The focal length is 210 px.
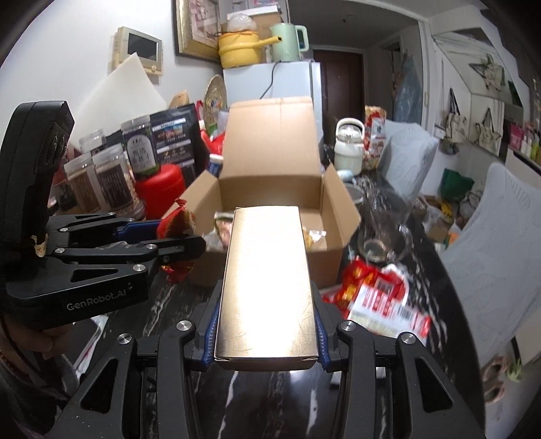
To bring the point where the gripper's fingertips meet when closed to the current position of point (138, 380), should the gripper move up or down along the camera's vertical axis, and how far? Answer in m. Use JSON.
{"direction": "down", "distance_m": 0.020}

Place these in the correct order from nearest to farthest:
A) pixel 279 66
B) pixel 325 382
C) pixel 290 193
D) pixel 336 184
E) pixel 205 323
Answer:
pixel 205 323 → pixel 325 382 → pixel 336 184 → pixel 290 193 → pixel 279 66

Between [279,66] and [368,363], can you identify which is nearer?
[368,363]

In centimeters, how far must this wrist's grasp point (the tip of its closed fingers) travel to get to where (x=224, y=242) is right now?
20.2

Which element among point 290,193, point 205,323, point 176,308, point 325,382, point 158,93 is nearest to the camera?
point 205,323

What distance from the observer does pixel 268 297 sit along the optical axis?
0.10 meters

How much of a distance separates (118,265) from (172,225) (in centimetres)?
5.8

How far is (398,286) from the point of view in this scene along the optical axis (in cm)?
22.9

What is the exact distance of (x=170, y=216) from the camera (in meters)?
0.14

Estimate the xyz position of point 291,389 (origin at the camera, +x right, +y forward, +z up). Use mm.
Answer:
(28, 187, -182)

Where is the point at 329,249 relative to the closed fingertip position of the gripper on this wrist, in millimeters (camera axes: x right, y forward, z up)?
(77, 120, 13)

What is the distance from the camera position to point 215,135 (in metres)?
0.68

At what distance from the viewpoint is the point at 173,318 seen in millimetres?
273

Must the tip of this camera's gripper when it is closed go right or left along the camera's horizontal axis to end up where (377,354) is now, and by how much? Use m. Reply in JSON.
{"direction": "right", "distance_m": 0.042}

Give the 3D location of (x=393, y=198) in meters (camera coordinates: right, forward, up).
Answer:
(0.224, 0.317, 0.056)

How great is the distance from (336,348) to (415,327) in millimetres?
233

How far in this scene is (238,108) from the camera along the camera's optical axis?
0.50 metres

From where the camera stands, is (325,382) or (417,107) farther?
(417,107)

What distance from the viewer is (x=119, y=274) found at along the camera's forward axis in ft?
0.24

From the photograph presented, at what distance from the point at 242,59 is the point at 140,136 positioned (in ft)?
2.84

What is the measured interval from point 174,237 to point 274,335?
0.10 metres

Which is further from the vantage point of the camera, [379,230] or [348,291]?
[379,230]

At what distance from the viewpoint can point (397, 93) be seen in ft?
4.93

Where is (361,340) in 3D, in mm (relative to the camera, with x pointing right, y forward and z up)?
(36, 65, -42)

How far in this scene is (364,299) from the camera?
23.1 cm

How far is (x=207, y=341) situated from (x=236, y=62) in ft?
3.80

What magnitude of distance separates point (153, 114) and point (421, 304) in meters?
0.64
